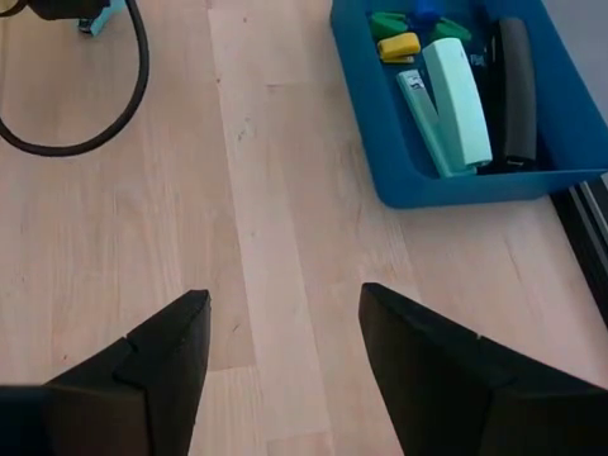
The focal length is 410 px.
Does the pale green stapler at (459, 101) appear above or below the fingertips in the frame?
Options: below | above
above
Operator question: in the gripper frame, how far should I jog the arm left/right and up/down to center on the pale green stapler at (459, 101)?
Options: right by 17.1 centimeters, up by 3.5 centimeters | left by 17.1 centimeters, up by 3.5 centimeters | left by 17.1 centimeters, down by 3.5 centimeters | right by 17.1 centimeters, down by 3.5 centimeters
right by 17.1 centimeters, up by 3.5 centimeters
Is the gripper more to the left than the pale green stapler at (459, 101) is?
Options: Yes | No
Yes
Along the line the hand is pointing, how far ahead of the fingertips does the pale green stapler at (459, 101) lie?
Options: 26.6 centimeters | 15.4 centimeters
26.6 centimeters
